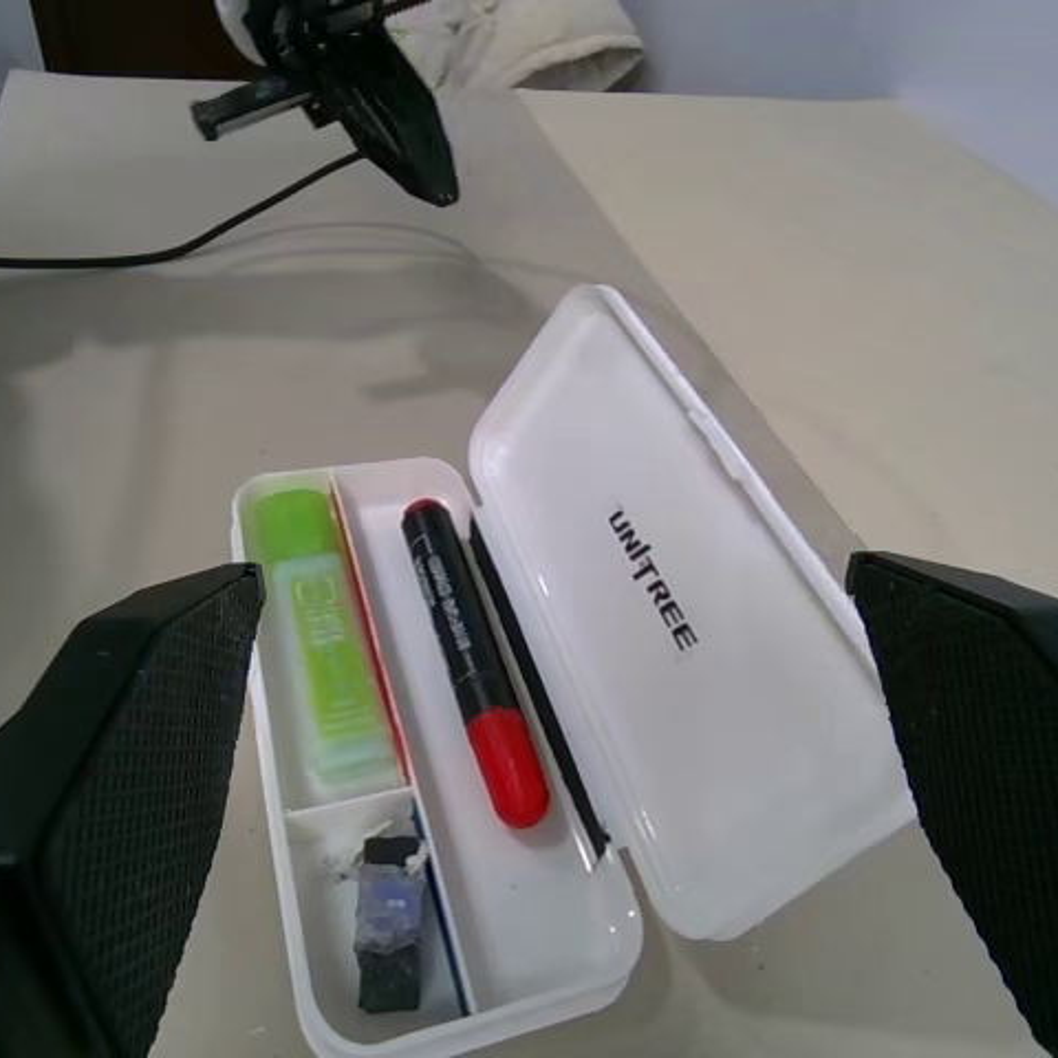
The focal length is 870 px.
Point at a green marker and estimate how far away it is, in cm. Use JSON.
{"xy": [342, 728], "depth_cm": 26.3}
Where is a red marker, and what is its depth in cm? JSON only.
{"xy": [494, 721], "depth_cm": 26.4}
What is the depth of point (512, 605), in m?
0.304
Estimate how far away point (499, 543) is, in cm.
31.8
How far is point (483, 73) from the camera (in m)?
1.077
